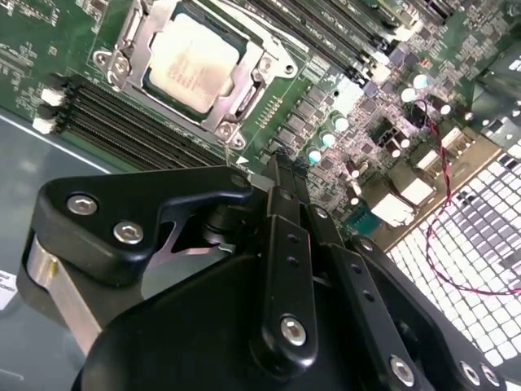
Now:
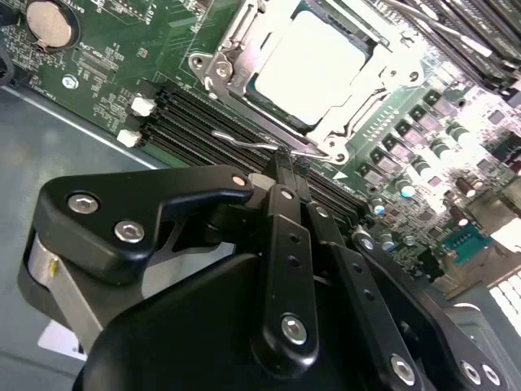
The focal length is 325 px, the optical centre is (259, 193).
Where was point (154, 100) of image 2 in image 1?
[63, 92]
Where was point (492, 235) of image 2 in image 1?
[372, 210]
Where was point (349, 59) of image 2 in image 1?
[226, 54]
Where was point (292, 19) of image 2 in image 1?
[172, 21]
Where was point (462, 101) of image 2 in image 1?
[336, 91]
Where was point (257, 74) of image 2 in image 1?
[150, 69]
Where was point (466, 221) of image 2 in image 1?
[356, 200]
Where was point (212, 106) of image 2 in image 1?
[119, 98]
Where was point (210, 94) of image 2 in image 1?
[114, 87]
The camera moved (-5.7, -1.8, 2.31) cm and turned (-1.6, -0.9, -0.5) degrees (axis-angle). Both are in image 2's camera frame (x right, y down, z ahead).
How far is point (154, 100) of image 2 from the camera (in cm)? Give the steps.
In image 1: (63, 92)
Lens distortion: small
Corrected for the turn = (63, 92) rotated by (1.6, 0.9, 0.5) degrees = (69, 81)
Shift in x = 69 − 154 = -85 px
Pixels from centre = 69 − 259 = -190 px
Depth = (focal length × move right − pixels from centre × move ahead) / shift = (325 × (-5.7) − (-190) × 2.31) / (-85) = (-1852.5 − (-438.9)) / (-85) = -1413.6 / (-85) = 16.6 cm
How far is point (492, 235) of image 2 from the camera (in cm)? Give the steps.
In image 1: (372, 210)
Lens distortion: small
Corrected for the turn = (372, 210) rotated by (1.6, 0.9, 0.5) degrees = (378, 202)
Shift in x = 378 − 492 = -114 px
Pixels from centre = 378 − 259 = 119 px
Depth = (focal length × move right − pixels from centre × move ahead) / shift = (325 × (-5.7) − 119 × 2.31) / (-114) = (-1852.5 − 274.89) / (-114) = -2127.39 / (-114) = 18.7 cm
